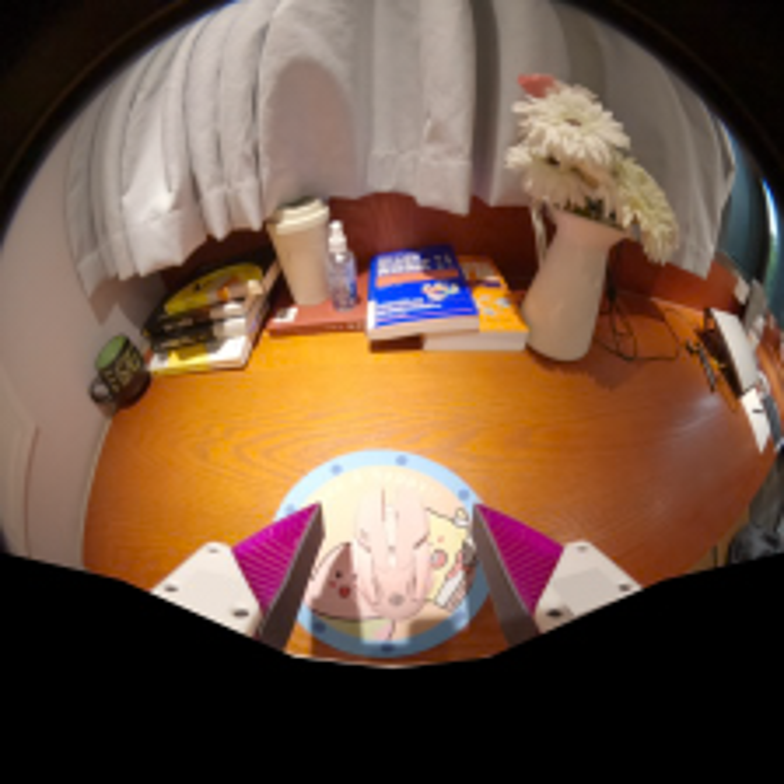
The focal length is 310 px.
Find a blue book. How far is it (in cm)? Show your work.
Pixel: (425, 288)
Edges: (369, 295), (466, 287)
Apparent size = √((466 - 369)² + (295 - 287)²) = 97 px
Actual size ≈ 14.1 cm
Depth = focal length · actual size / apparent size = 310 · 14.1 / 97 = 45.1 cm
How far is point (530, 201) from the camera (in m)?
0.35
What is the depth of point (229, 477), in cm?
30.7
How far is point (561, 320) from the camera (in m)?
0.36
